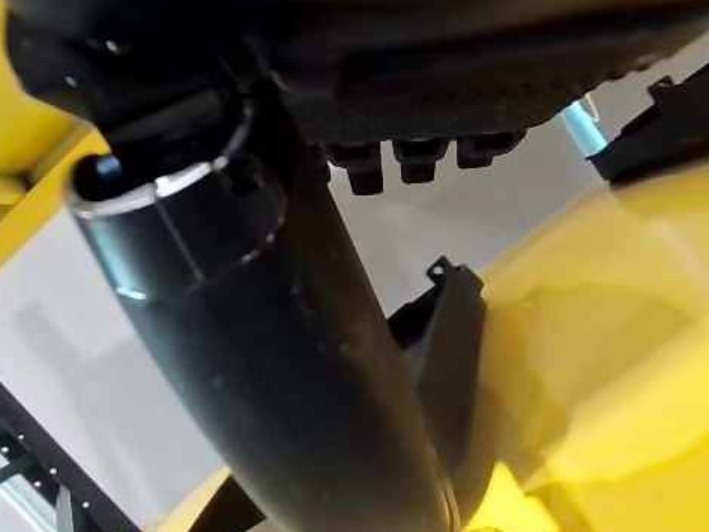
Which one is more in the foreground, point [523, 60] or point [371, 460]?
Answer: Point [523, 60]
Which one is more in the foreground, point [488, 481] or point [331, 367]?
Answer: Point [331, 367]
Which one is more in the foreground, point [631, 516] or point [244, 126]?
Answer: Point [244, 126]
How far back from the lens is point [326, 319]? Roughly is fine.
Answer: 71 millimeters
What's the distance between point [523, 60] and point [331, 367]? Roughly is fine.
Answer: 51 millimeters
